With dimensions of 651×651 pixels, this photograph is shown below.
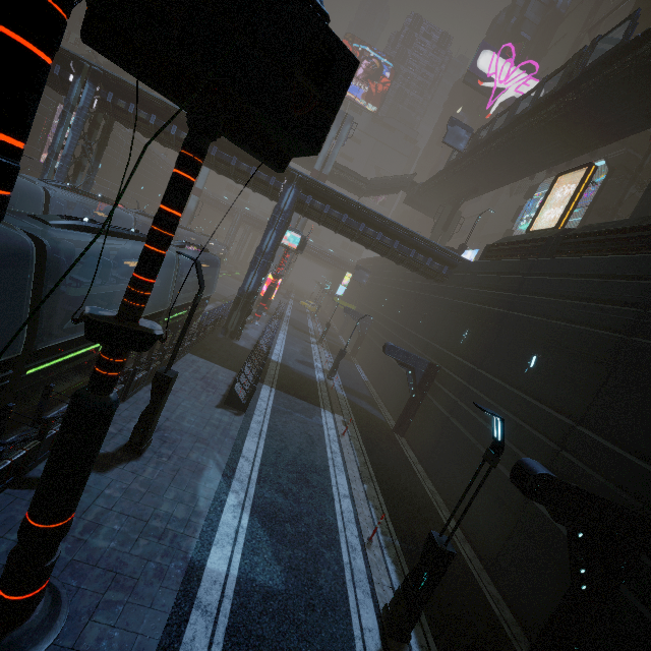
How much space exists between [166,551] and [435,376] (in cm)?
1613

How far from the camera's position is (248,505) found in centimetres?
921

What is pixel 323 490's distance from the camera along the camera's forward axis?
11398 millimetres

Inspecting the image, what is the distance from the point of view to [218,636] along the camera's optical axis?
592 centimetres

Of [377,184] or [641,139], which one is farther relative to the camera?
[377,184]

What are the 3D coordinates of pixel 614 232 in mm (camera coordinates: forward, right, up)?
(12766, 11349, 3650)

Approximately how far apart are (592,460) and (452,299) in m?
13.8

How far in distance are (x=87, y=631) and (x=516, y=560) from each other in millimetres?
11691

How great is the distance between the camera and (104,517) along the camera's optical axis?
7023 millimetres

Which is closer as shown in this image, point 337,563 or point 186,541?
point 186,541

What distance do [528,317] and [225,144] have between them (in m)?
19.9

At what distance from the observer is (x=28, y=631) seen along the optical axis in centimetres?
473

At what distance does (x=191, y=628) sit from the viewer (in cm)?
585

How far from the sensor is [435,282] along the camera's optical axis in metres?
25.4

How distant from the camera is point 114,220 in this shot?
23.0 metres

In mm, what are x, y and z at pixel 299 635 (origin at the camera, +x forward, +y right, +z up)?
(6562, -523, -6245)

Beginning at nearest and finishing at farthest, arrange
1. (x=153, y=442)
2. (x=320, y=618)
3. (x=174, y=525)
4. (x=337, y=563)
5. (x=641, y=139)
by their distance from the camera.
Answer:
(x=320, y=618) → (x=174, y=525) → (x=337, y=563) → (x=153, y=442) → (x=641, y=139)

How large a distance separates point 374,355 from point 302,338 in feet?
26.0

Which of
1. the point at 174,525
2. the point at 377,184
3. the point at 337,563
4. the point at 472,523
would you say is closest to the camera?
the point at 174,525

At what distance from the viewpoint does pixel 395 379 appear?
83.0 ft

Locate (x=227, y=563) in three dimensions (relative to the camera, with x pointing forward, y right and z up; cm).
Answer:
(731, -220, -533)

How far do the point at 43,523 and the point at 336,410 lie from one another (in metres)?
15.6
